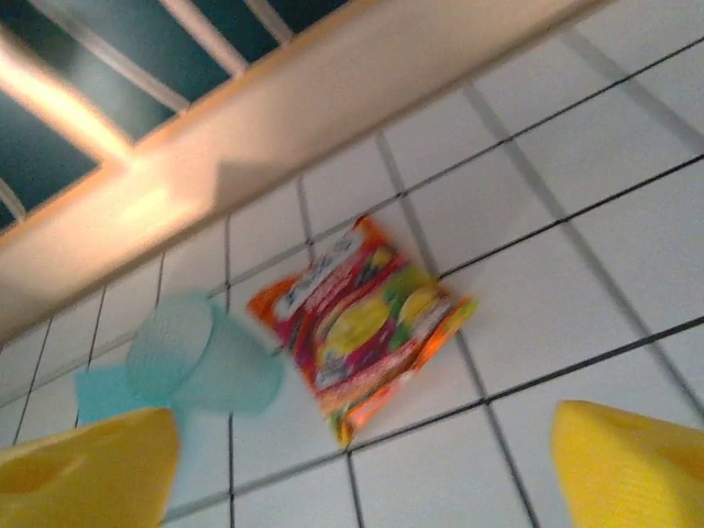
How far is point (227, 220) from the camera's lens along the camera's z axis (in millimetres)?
507

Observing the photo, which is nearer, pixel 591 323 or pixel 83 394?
pixel 591 323

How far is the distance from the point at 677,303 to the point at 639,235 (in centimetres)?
5.1

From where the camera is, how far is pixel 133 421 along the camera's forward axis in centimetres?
8.2

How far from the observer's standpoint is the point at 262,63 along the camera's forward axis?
1.377 feet

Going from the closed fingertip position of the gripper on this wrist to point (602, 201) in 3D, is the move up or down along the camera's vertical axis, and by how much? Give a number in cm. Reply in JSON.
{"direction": "up", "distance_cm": 8.2}

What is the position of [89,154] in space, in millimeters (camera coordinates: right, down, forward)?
(-280, -122, 460)

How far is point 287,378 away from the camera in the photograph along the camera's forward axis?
0.352m

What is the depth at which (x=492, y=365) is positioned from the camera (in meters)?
0.282

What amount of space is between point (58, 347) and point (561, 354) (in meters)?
0.568

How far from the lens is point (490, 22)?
42.3 centimetres

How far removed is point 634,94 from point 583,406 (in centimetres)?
35.1

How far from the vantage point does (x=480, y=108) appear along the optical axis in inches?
16.05

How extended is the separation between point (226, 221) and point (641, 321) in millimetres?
415

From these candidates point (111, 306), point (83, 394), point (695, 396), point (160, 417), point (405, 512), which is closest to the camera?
point (160, 417)

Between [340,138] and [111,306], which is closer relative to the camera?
[340,138]

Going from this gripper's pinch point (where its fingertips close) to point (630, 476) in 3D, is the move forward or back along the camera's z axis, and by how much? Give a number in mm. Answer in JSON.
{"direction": "back", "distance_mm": 24}

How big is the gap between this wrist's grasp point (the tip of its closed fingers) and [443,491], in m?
0.198

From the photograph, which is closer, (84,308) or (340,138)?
(340,138)

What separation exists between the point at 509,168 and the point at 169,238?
0.412 metres

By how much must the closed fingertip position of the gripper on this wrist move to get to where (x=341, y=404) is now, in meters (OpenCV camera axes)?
(-0.009, 0.057, 0.200)

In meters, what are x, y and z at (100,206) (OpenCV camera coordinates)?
(-0.294, -0.073, 0.505)

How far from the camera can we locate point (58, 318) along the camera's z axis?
57.5 centimetres

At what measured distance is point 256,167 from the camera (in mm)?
499

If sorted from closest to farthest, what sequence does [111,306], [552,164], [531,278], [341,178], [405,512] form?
[405,512], [531,278], [552,164], [341,178], [111,306]

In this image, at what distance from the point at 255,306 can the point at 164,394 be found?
0.123 metres

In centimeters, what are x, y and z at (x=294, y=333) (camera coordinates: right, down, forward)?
(-4.5, 5.1, 34.0)
